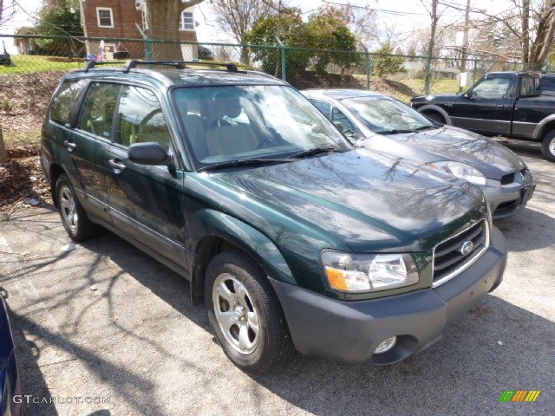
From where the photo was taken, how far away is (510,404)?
96.0 inches

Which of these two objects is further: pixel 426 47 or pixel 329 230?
pixel 426 47

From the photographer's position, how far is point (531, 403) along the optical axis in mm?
2449

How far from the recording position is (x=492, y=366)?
9.00ft

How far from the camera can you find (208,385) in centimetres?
264

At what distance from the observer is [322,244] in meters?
2.18

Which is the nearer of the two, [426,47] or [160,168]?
[160,168]

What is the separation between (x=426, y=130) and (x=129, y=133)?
4.06 metres

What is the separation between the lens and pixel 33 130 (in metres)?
9.55

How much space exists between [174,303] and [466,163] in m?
3.48

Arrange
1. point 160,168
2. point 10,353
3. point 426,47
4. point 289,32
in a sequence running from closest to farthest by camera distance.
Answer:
point 10,353 → point 160,168 → point 289,32 → point 426,47

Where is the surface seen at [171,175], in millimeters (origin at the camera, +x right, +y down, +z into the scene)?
(-731, -222, 2965)

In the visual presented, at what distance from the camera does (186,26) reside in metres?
36.1

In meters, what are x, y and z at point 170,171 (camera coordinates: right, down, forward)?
(-0.74, -0.25, 2.97)

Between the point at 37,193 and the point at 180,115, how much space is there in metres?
4.33

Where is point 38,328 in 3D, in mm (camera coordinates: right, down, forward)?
(-1793, 905, 3227)

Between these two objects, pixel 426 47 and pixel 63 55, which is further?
pixel 426 47

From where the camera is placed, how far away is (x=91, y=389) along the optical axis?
2613mm

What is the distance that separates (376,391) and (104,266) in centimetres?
288

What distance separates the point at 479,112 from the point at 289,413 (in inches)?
347

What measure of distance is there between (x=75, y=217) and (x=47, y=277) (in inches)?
31.9

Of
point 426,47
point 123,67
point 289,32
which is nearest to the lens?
point 123,67

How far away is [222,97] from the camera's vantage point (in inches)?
132
